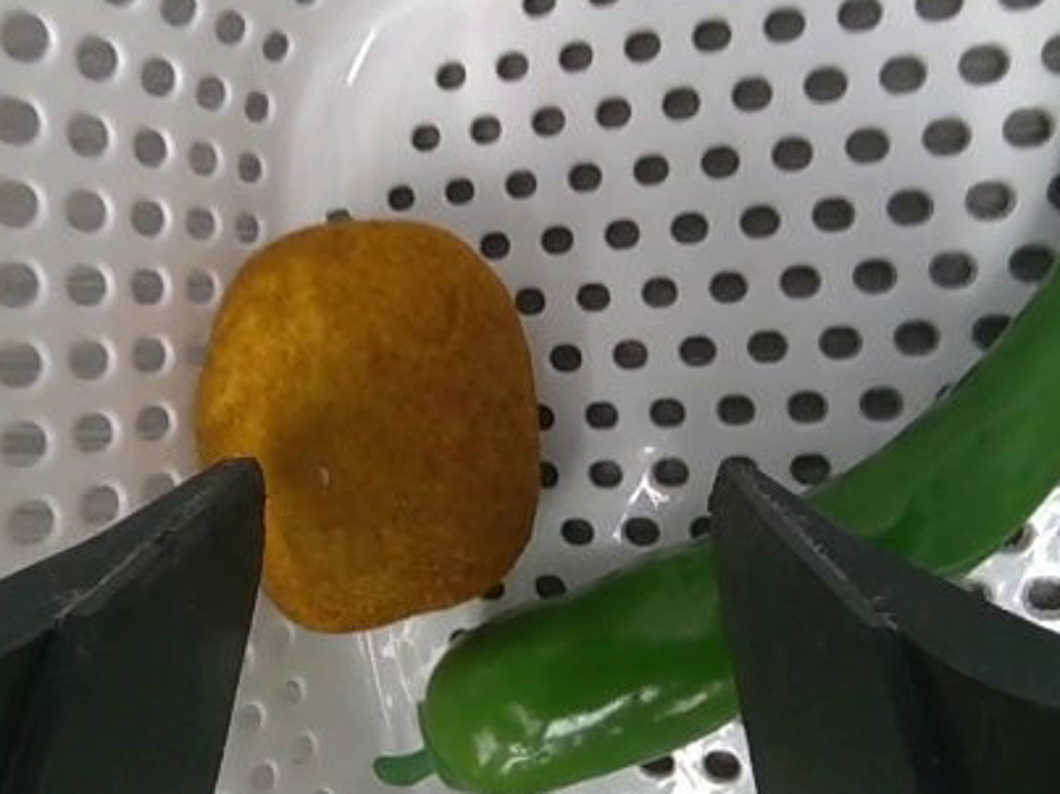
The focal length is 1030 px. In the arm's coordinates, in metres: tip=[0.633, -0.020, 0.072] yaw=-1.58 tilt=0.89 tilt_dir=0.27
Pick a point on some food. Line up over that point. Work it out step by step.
Food: at (372, 366)
Spot straight below the gripper: (512, 478)
Offset right in the picture: about -0.017 m
Offset up in the picture: about 0.018 m
Picture right, in the arm's axes = (cos(yaw), sin(yaw)) = (cos(-1.58), sin(-1.58)) = (-0.009, -1.000)
Picture up, in the arm's axes = (-sin(yaw), cos(yaw)) = (1.000, -0.009)
Move = offset right * picture right + offset up * picture up = -0.017 * (-0.009, -1.000) + 0.018 * (1.000, -0.009) = (0.018, 0.017) m
Goal = tip + move = (0.633, -0.020) + (0.018, 0.017) = (0.651, -0.003) m
Length of the move = sqrt(0.018^2 + 0.017^2) = 0.025 m
Already lined up (within 0.02 m)? 0.025 >= 0.02, so no
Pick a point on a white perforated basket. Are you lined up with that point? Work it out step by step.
White perforated basket: at (727, 27)
Spot straight below the gripper: (512, 478)
Offset right in the picture: about 0.030 m
Offset up in the picture: about 0.075 m
Picture right, in the arm's axes = (cos(yaw), sin(yaw)) = (cos(-1.58), sin(-1.58)) = (-0.009, -1.000)
Picture up, in the arm's axes = (-sin(yaw), cos(yaw)) = (1.000, -0.009)
Move = offset right * picture right + offset up * picture up = 0.030 * (-0.009, -1.000) + 0.075 * (1.000, -0.009) = (0.075, -0.031) m
Goal = tip + move = (0.633, -0.020) + (0.075, -0.031) = (0.708, -0.051) m
Length of the move = sqrt(0.075^2 + (-0.031)^2) = 0.081 m
Lined up (within 0.02 m)? 0.081 >= 0.02, so no
